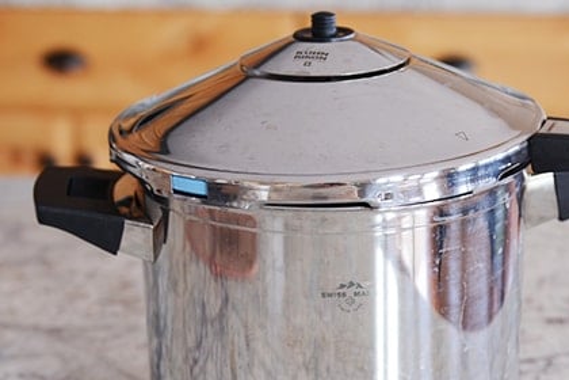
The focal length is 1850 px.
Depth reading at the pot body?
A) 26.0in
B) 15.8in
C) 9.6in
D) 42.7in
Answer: D
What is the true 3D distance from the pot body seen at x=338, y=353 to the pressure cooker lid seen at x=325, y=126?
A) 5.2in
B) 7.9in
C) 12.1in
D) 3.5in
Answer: A
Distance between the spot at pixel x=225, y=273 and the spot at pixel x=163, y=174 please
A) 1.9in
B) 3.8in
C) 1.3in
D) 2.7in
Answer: D
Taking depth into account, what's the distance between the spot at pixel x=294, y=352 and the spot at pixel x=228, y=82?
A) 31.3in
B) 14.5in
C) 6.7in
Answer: C
